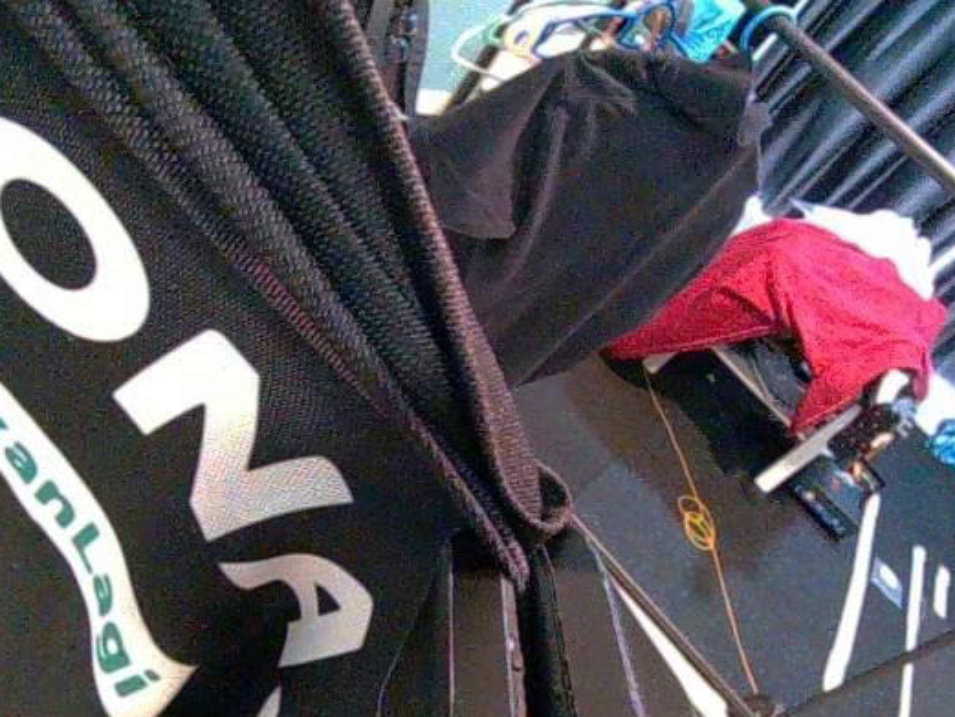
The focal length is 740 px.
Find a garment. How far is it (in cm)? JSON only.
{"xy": [589, 182], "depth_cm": 80.7}
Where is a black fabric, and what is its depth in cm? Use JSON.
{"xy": [48, 453], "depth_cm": 15.8}
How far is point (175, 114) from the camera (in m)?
0.08
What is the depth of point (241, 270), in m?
0.09
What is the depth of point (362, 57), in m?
0.08
